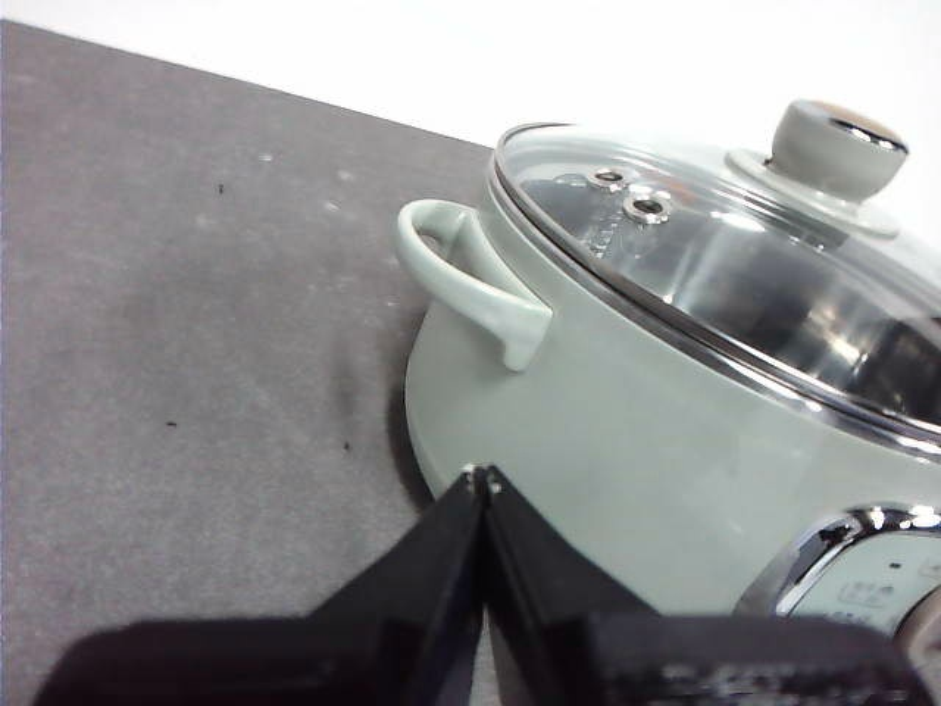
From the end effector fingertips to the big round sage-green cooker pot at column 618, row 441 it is 75 millimetres.
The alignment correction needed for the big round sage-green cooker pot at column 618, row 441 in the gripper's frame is 40 millimetres to the right and 21 millimetres down.
